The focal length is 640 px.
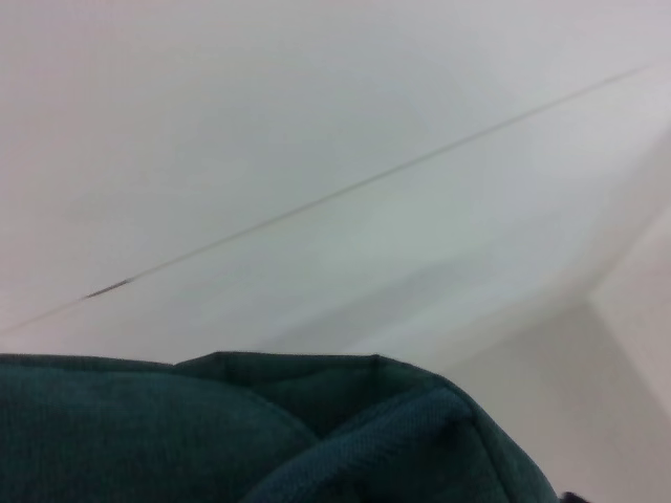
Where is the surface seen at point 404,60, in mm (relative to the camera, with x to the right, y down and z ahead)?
(63, -162, 535)

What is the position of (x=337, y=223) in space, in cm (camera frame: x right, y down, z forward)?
(0.9, -3.5, 72.5)

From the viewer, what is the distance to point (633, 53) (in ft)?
2.267

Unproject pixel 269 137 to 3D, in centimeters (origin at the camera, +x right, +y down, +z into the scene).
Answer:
(-5.0, -10.0, 54.7)

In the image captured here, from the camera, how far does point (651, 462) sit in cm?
163.6

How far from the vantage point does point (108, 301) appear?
0.656 metres

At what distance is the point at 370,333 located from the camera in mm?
1110

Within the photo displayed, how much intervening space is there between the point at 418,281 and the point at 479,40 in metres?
0.501

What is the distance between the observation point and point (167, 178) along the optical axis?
53.6 centimetres

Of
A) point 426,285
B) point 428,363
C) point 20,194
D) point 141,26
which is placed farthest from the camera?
point 428,363

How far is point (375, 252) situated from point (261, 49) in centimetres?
42.0

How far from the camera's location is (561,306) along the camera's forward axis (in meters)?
1.607

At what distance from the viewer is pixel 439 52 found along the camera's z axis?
54.6 cm

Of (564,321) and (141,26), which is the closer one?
(141,26)

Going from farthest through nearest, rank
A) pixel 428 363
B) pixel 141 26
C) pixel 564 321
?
pixel 564 321 → pixel 428 363 → pixel 141 26

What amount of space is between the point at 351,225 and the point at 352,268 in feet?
0.381

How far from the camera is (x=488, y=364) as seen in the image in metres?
1.698

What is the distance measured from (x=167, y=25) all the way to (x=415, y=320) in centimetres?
83.8

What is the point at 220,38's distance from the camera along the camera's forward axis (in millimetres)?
435

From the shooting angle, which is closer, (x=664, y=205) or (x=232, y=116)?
(x=232, y=116)

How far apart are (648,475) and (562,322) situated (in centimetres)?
42.9

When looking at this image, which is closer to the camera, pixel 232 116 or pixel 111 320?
pixel 232 116

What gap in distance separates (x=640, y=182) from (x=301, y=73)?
30.69 inches
